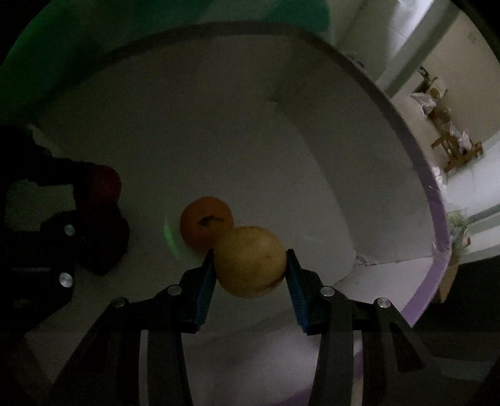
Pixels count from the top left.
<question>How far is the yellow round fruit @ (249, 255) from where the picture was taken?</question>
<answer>The yellow round fruit @ (249, 255) lies at roughly 3.8 in from the camera.</answer>
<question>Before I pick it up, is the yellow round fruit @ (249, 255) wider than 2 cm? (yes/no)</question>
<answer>yes</answer>
